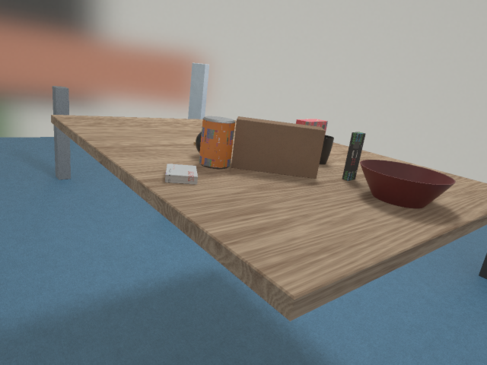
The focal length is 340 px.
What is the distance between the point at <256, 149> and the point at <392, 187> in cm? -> 30 cm
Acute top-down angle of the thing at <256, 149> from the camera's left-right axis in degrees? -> 2°
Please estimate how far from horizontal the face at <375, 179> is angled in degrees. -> 59°
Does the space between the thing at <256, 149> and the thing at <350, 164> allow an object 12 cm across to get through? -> nope
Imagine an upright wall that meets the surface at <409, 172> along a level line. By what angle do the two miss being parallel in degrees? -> 31°
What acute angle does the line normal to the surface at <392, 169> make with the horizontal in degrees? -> 31°
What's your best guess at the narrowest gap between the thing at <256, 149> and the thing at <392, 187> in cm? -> 9 cm
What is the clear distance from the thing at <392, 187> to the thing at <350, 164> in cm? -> 4 cm
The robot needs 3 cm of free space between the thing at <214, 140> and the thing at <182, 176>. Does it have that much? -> yep
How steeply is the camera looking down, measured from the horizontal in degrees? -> 17°
